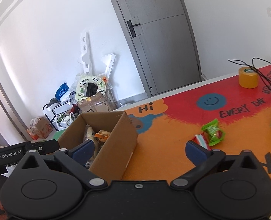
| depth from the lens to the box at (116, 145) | 0.27 m |
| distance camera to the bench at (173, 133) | 0.35 m |
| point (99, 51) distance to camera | 1.75 m |
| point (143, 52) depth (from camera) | 1.77 m |
